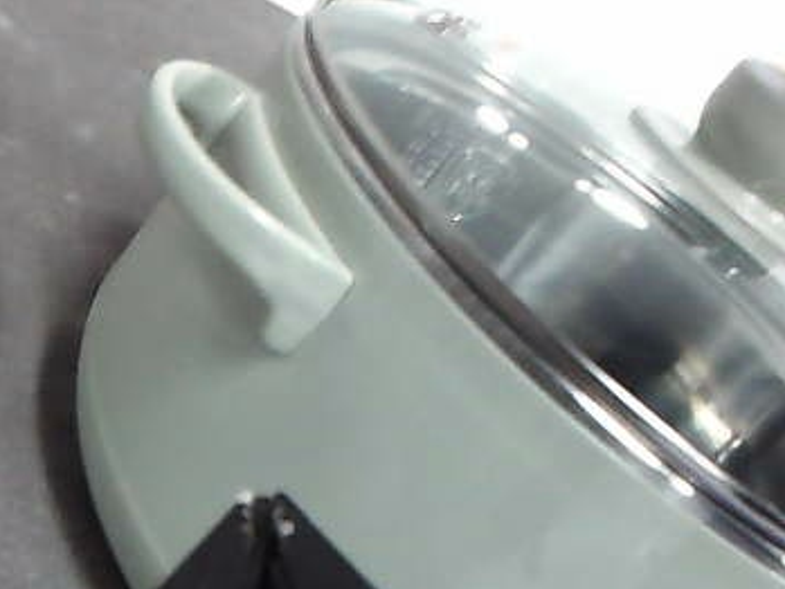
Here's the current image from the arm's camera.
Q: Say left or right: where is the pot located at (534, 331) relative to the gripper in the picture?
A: right
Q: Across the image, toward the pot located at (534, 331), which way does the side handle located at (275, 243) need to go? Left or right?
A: right
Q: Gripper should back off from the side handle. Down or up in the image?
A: down
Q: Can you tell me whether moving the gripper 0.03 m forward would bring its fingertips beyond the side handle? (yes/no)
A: no
